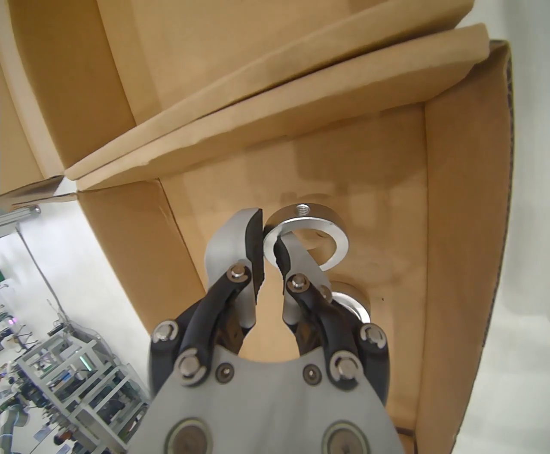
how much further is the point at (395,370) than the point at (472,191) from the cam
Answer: 9.7 centimeters
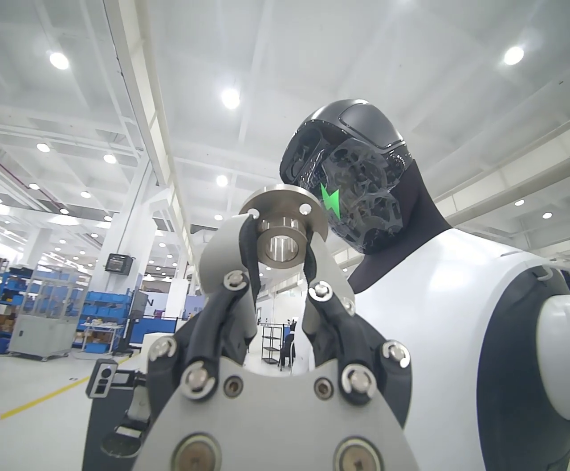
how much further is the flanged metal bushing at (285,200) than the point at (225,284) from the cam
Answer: 3.3 centimeters
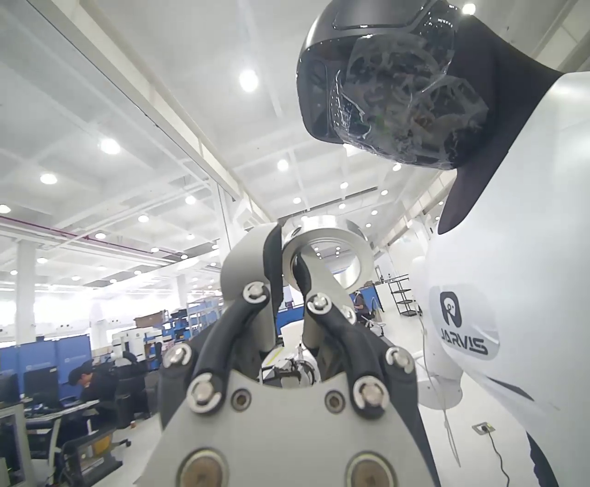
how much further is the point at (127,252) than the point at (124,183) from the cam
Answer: 213.1 centimeters
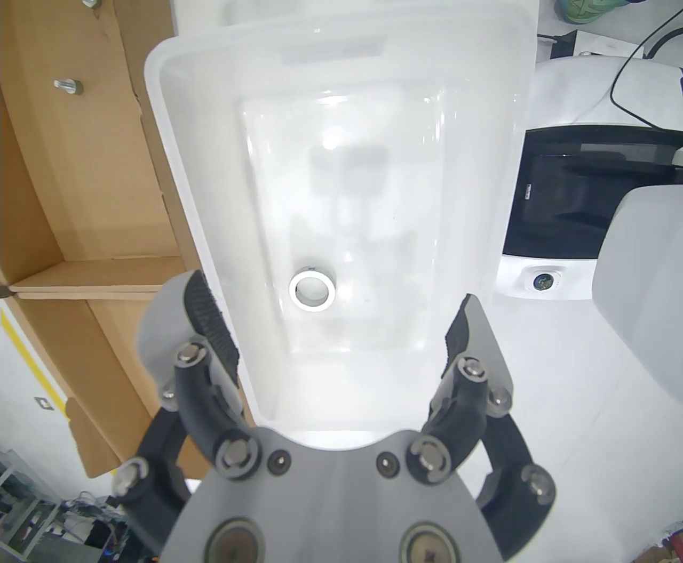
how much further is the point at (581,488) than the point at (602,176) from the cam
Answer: 124.0 centimeters
